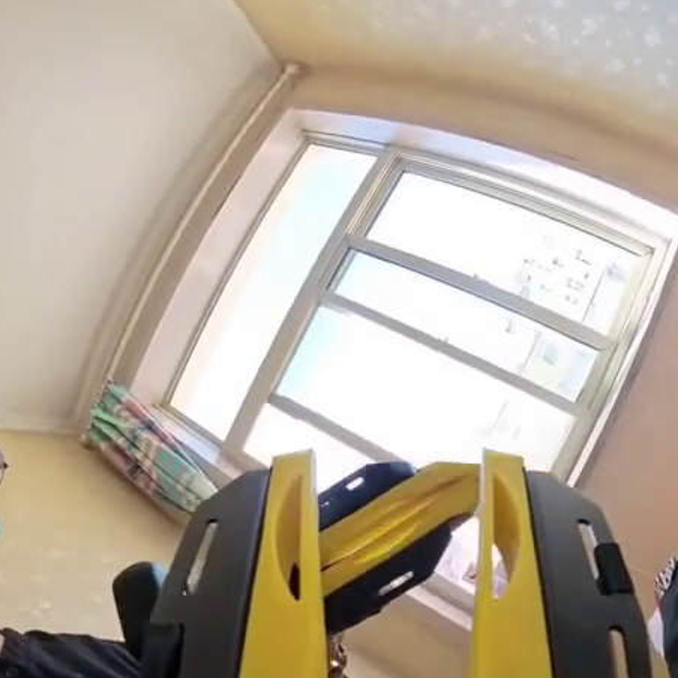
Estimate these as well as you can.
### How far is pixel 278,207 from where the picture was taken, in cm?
About 251.8 centimeters.

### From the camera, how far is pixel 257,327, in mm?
Approximately 2319 millimeters.

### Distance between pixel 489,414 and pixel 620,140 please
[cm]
Close to 140.3 centimeters.

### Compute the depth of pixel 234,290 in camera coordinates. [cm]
247.2 centimeters.

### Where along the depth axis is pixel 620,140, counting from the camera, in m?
Somewhere near 1.544 meters.

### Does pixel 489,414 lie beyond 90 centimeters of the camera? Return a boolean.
True

